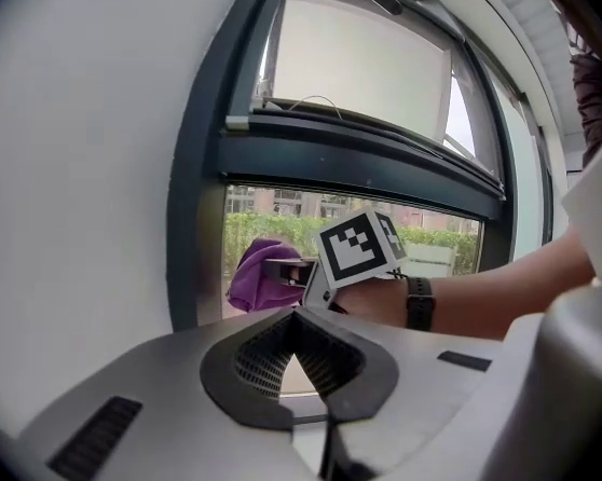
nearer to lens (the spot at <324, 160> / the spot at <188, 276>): the spot at <188, 276>
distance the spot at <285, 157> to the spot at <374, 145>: 0.143 m
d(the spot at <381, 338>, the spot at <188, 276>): 0.210 m
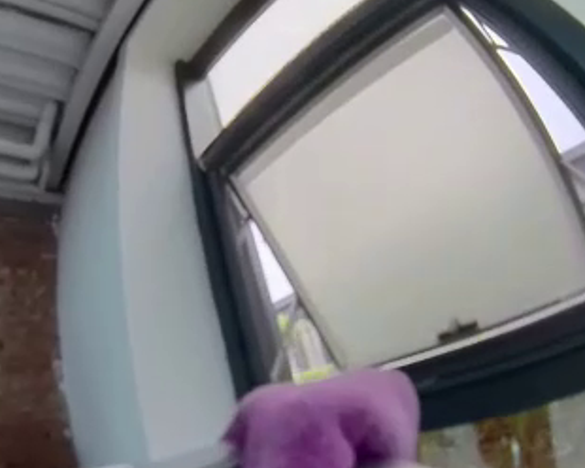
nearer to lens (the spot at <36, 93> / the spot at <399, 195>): the spot at <399, 195>
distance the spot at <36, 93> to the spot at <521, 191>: 2.120 m
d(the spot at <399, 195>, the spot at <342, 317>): 0.387 m
